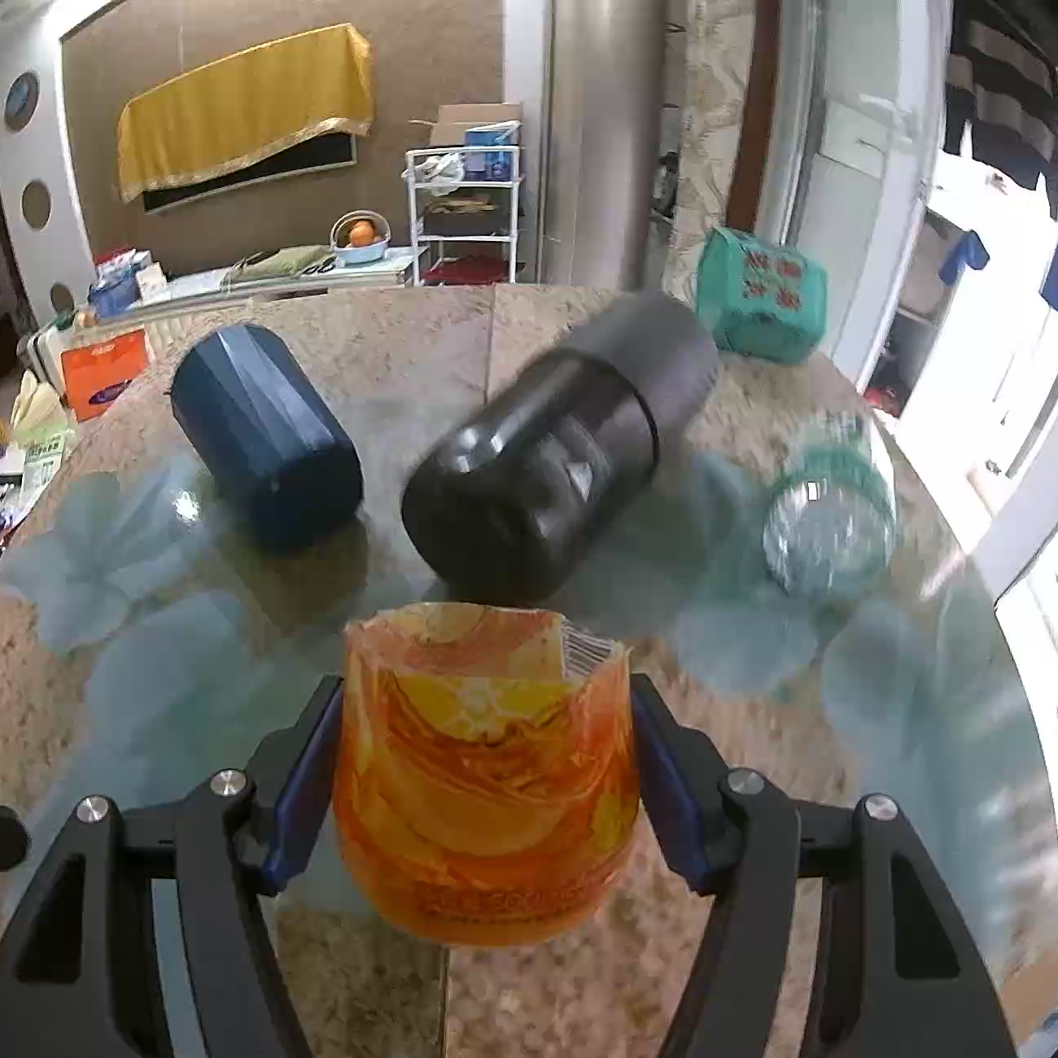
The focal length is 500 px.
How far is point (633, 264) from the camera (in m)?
1.380
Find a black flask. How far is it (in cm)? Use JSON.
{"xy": [557, 465], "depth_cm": 17.0}
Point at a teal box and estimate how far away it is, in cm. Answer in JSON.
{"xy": [760, 294], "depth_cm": 30.4}
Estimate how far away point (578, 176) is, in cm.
112.9
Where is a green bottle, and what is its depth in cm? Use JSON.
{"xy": [829, 509], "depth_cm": 17.2}
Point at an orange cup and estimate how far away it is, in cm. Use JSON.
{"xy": [487, 782], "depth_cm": 7.3}
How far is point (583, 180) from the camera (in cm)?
113.5
